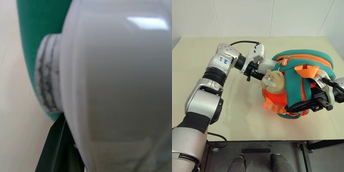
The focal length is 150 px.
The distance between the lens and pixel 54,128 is 2.6 inches.
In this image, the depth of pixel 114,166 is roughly 2.4 inches.
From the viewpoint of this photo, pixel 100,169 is 2.5 inches away.
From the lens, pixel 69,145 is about 2.4 inches away.
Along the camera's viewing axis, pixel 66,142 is 2.4 inches out.
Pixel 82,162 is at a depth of 2.7 inches.
